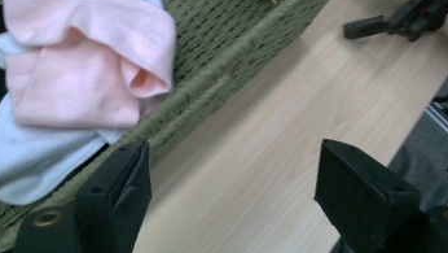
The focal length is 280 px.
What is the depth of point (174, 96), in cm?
13.1
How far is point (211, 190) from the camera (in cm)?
24.6
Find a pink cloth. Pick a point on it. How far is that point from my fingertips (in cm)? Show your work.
Where the fingertips would meet: pixel (231, 160), depth: about 11.4 cm
Pink cloth: pixel (87, 82), depth: about 19.6 cm
Ahead = object depth - fingertip depth = 19.6 - 11.4 = 8.2 cm
Right of the fingertips: about -9.4 cm
Down from the fingertips: about -4.9 cm
Total distance = sqrt(ahead^2 + right^2 + down^2) = sqrt(8.2^2 + (-9.4)^2 + (-4.9)^2) = 13.4 cm
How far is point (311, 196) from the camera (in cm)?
26.7
